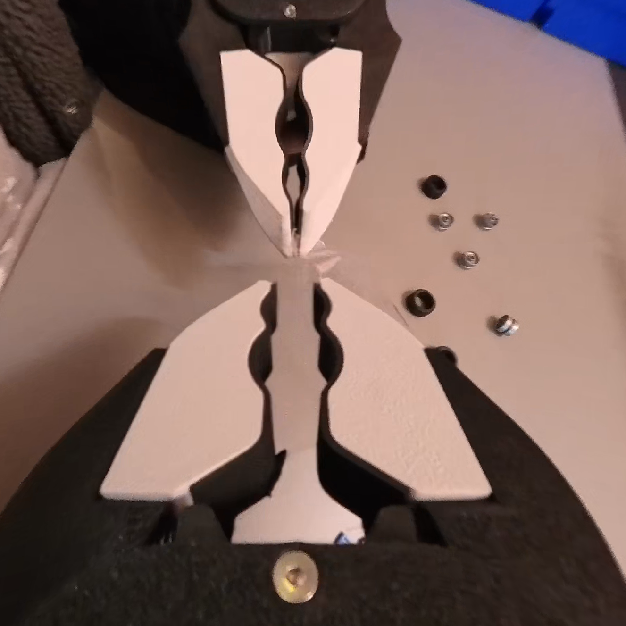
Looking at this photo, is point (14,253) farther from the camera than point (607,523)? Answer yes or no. No
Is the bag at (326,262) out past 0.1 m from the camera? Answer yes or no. Yes
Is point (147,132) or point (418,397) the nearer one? Point (418,397), it seems.
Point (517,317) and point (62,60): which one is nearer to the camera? Should be point (62,60).
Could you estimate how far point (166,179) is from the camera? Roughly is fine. Roughly 0.28 m.
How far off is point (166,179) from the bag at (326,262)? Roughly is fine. approx 0.14 m
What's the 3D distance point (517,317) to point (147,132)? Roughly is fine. About 0.34 m apart.
